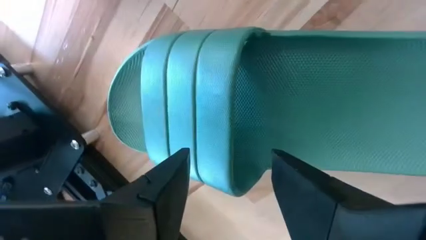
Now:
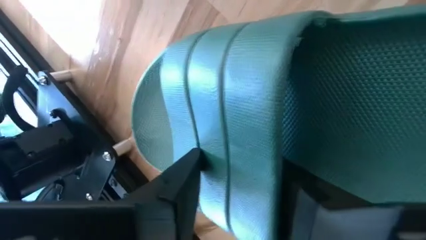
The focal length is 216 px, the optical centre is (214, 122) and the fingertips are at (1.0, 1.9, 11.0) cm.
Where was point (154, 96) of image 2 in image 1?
[130, 84]
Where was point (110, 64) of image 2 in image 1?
[80, 59]
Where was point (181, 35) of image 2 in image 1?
[152, 37]
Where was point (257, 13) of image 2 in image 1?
[213, 25]
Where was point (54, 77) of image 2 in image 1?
[15, 69]
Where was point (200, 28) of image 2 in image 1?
[168, 32]
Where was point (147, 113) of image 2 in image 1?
[125, 100]
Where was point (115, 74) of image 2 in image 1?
[85, 68]
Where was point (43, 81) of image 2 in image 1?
[2, 72]
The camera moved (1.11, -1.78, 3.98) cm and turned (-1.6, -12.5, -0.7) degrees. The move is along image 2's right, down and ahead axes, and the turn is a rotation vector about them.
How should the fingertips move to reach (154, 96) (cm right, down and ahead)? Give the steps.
In image 1: (130, 84)
Lens distortion: small
Corrected for the turn = (130, 84) rotated by (1.6, 12.5, 0.7) degrees = (181, 79)
Disparity in x = 181 − 154 = 27 px
Pixels from centre = 181 − 214 = -33 px
Depth = (focal length × move right − pixels from centre × move ahead) ÷ disparity = (216 × 1.11 − (-33) × 3.98) ÷ 27 = (239.76 − (-131.34)) ÷ 27 = 371.1 ÷ 27 = 13.7 cm
Right of the camera = (x − centre x) × depth ÷ focal length = (154 − 214) × 13.7 ÷ 216 = -3.8 cm
Down from the camera = (y − centre y) × depth ÷ focal length = (96 − 122) × 13.7 ÷ 216 = -1.6 cm
From the fingertips = (right, down, depth) − fingertips = (-3.8, -1.6, 13.7) − (1.0, 1.9, 11.0) = (-4.8, -3.5, 2.7) cm
Would the fingertips close on that exact spot? no
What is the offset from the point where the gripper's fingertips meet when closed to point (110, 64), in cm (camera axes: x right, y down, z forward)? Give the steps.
In image 1: (80, 59)
Lens distortion: small
Corrected for the turn = (80, 59) rotated by (1.6, 12.5, 0.7) degrees = (138, 58)
Disparity in x = 138 − 110 = 28 px
Pixels from centre = 138 − 214 = -76 px
Depth = (focal length × move right − pixels from centre × move ahead) ÷ disparity = (216 × 1.11 − (-76) × 3.98) ÷ 28 = (239.76 − (-302.48)) ÷ 28 = 542.24 ÷ 28 = 19.4 cm
Right of the camera ≈ -9.5 cm
Down from the camera ≈ -5.2 cm
From the fingertips = (right, down, depth) − fingertips = (-9.5, -5.2, 19.4) − (1.0, 1.9, 11.0) = (-10.5, -7.1, 8.4) cm
Would the fingertips close on that exact spot? no
